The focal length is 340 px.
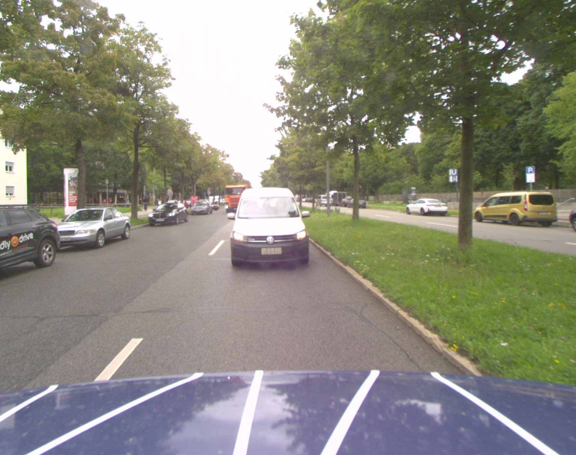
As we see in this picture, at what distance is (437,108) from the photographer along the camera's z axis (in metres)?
7.06

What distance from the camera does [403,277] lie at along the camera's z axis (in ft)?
21.1

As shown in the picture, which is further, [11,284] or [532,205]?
[532,205]

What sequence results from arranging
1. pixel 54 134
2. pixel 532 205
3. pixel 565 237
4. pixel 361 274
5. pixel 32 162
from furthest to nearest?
pixel 32 162, pixel 532 205, pixel 565 237, pixel 54 134, pixel 361 274

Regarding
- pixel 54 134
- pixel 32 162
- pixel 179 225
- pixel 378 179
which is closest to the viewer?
pixel 54 134

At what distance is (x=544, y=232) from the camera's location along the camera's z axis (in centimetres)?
1699

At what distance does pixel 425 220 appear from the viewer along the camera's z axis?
24.3 metres

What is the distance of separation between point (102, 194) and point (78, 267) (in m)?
66.3

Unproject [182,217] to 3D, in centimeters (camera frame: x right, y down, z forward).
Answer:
(-717, -74, 2262)

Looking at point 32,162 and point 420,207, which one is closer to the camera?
point 420,207

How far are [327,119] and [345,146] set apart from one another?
4.76 feet

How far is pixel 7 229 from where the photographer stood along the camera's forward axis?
23.1 feet

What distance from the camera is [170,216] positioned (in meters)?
20.9

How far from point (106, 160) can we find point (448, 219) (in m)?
47.3

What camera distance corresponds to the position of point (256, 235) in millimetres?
7311

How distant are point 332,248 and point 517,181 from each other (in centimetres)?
5701

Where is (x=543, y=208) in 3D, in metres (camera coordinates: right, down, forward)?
(12.78, -1.08, 18.50)

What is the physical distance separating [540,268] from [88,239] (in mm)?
11879

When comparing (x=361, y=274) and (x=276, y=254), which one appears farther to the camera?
(x=276, y=254)

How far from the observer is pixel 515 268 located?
6894mm

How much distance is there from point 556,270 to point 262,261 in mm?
5498

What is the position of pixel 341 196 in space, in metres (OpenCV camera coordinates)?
(9.34, -5.72, 62.32)

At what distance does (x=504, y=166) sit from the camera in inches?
2112
